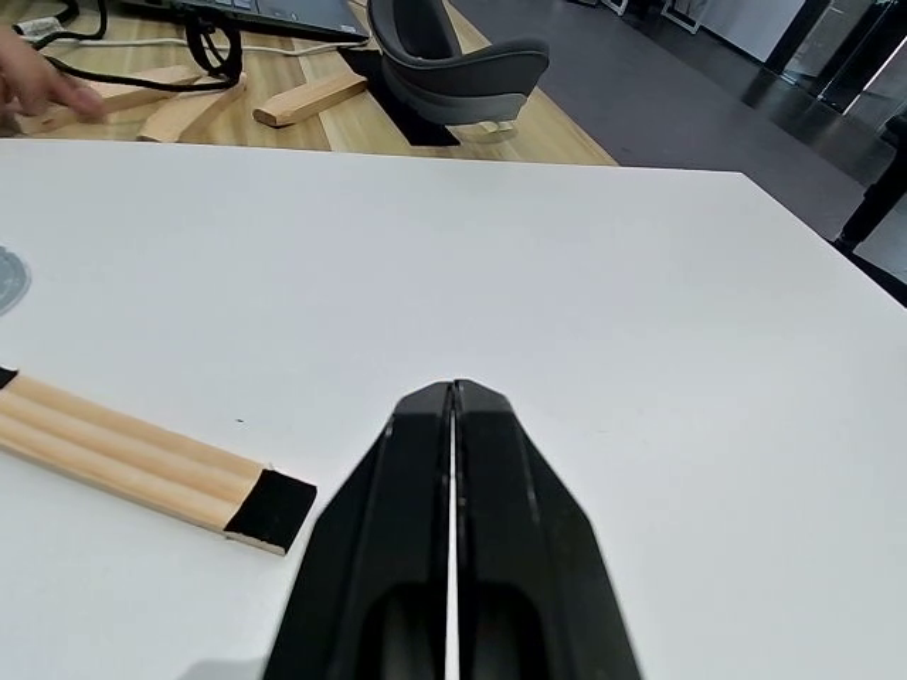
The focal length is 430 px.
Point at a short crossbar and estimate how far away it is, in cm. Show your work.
Position in the image: (143, 461)
Endpoints: (135, 501), (162, 430)
Span in the image = √((162 − 135)² + (501 − 430)²) = 76 px
Actual span ≈ 2.6 cm
Depth = focal length × actual span ÷ span in the image = 430 × 2.6 ÷ 76 = 14.7 cm
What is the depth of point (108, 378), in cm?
16.9
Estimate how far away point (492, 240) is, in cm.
29.0
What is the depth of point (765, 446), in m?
0.229
